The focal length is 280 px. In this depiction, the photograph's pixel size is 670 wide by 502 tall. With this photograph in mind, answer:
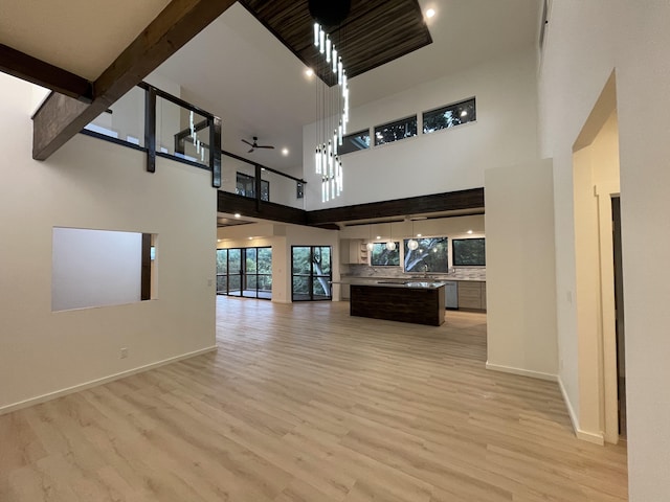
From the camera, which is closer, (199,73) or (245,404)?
(245,404)

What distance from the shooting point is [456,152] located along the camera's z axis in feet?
21.4

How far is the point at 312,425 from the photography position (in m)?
2.56

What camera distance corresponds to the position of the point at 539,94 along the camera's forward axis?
5059 mm

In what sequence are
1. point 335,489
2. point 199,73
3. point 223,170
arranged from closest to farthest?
point 335,489 < point 199,73 < point 223,170

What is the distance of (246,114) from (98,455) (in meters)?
7.99

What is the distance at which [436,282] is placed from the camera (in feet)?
24.1

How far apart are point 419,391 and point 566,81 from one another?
340 centimetres

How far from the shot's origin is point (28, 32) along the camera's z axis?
1663 millimetres

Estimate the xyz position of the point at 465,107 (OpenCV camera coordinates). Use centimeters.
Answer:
(306, -338, 654)

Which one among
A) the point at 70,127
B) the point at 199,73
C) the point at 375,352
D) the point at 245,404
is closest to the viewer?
the point at 70,127

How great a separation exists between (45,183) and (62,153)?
40cm

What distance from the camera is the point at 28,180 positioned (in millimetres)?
3016

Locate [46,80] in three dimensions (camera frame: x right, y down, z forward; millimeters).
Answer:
(-1959, -1162, 1889)

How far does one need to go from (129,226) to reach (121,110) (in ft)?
8.08

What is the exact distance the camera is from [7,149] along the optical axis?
291cm

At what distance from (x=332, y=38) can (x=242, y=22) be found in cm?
160

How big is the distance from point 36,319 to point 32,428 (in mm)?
1108

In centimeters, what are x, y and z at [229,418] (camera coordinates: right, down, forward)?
(-102, 162, 269)

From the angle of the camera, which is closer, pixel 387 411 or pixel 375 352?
pixel 387 411

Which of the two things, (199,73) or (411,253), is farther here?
(411,253)

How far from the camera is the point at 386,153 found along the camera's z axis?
747 centimetres

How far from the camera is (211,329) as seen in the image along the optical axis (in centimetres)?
482
